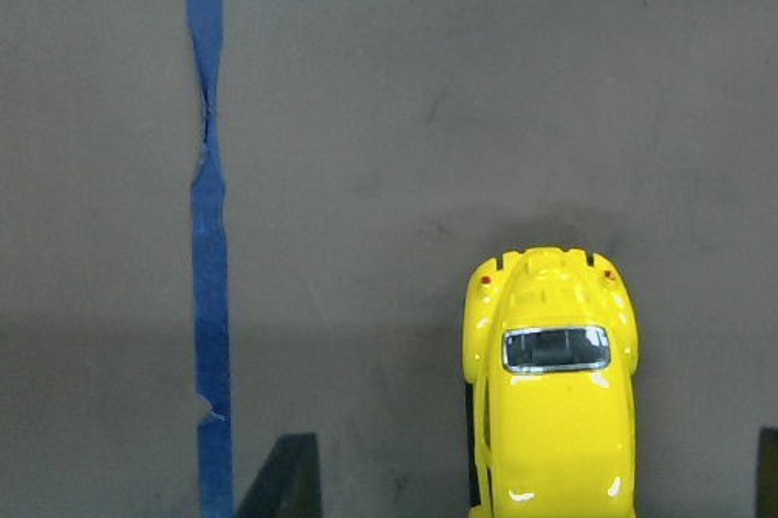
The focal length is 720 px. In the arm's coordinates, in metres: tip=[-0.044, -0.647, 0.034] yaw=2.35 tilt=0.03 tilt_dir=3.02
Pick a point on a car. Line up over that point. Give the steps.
Car: at (552, 438)
Going straight down, the gripper lands at: (535, 454)
Gap right in the image ≈ 0.003 m
Gap up in the image ≈ 0.007 m
Image right, in the arm's axes = (cos(yaw), sin(yaw)) = (cos(2.35), sin(2.35)) = (-0.703, 0.711)
Image up, in the arm's axes = (-sin(yaw), cos(yaw)) = (-0.711, -0.703)
Move = gap right × image right + gap up × image up = 0.003 × (-0.703, 0.711) + 0.007 × (-0.711, -0.703) = (-0.007, -0.003) m
Target = tip + move = (-0.044, -0.647) + (-0.007, -0.003) = (-0.051, -0.650) m
Length of the move = √((-0.007)² + (-0.003)²) = 0.008 m
Lined up already (within 0.02 m)? 0.008 < 0.02, so yes
